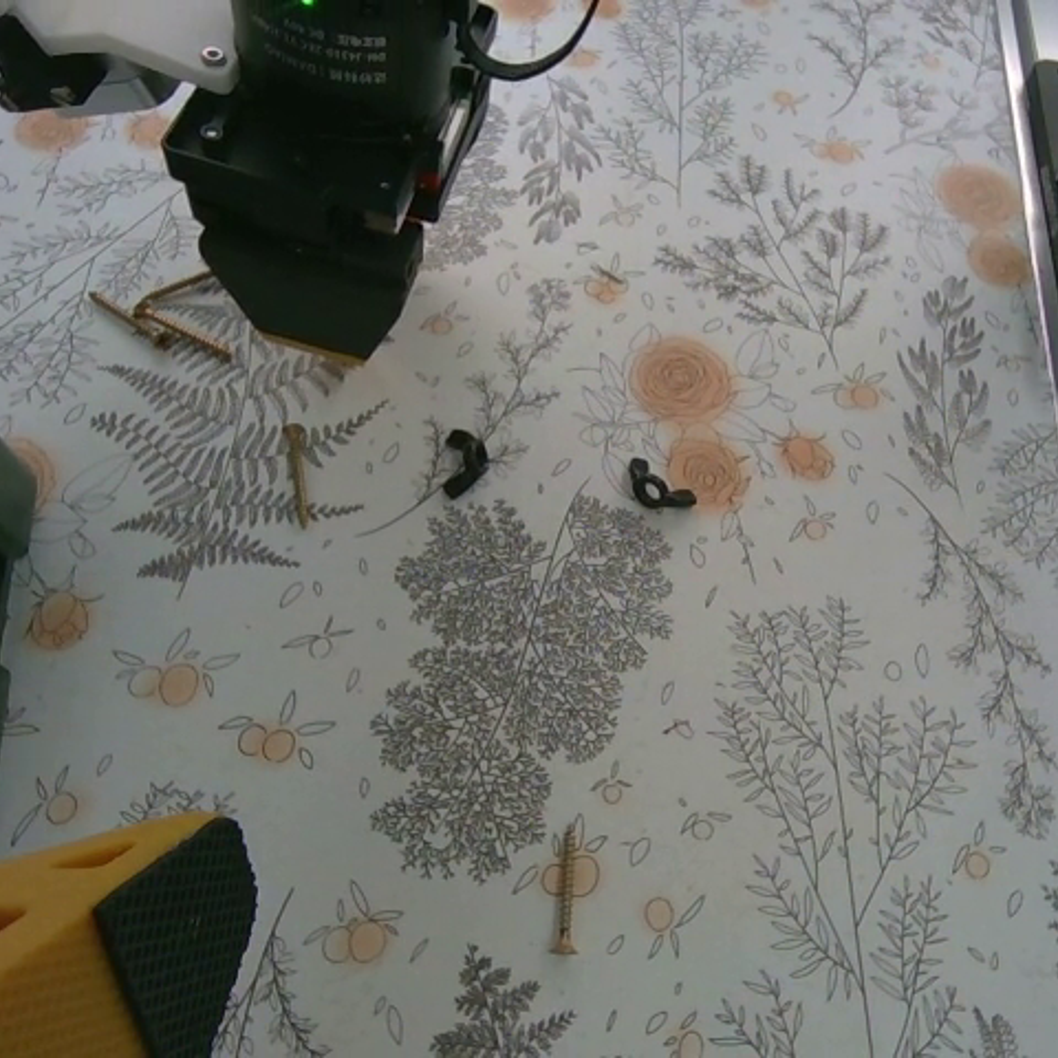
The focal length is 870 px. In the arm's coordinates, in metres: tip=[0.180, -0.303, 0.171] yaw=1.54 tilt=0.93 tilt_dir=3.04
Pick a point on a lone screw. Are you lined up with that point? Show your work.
Lone screw: pixel (567, 887)
Going straight down, the gripper lands at: (613, 935)
Error right in the image ≈ -0.013 m
Error up in the image ≈ 0.012 m
Image right, in the arm's axes = (cos(yaw), sin(yaw)) = (cos(1.54), sin(1.54)) = (0.031, 1.000)
Image up, in the arm's axes = (-sin(yaw), cos(yaw)) = (-1.000, 0.031)
Move = error right * image right + error up * image up = -0.013 * (0.031, 1.000) + 0.012 * (-1.000, 0.031) = (-0.012, -0.013) m
Goal = tip + move = (0.180, -0.303) + (-0.012, -0.013) = (0.168, -0.316) m
Distance to move = sqrt((-0.012)^2 + (-0.013)^2) = 0.018 m
Lined up (within 0.02 m)? 0.018 < 0.02, so yes
